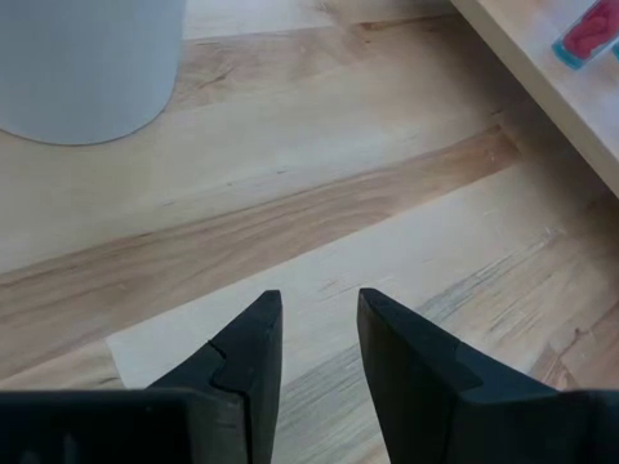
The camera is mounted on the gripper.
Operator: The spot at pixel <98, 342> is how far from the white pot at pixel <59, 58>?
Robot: Around 3.6 in, point to point.
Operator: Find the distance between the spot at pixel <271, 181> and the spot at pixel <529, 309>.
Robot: Straight line: 5.6 in.
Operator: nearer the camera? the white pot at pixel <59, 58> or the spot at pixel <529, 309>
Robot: The white pot at pixel <59, 58> is nearer the lens.
